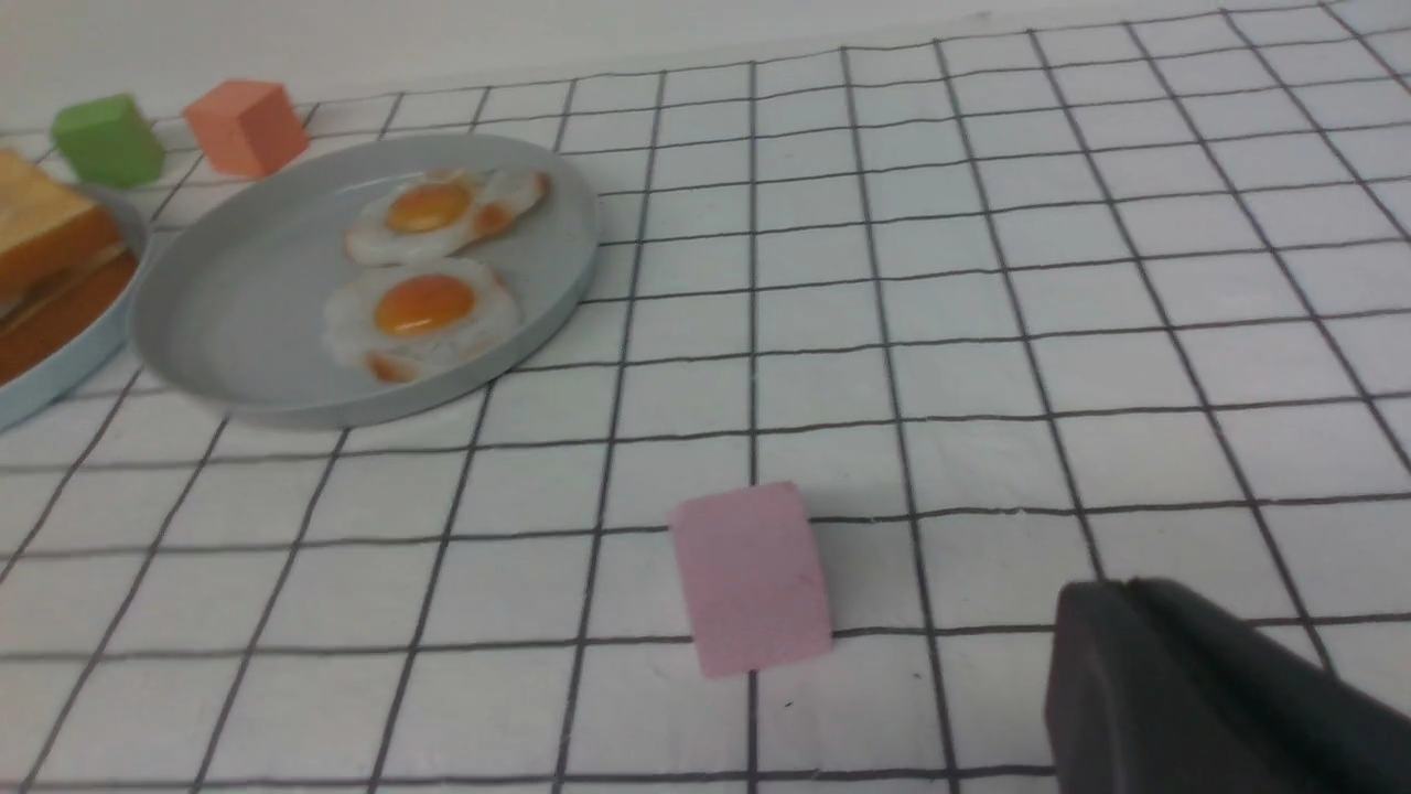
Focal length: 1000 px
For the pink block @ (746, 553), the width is 3.4 cm.
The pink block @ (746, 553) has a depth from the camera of 25.2 cm.
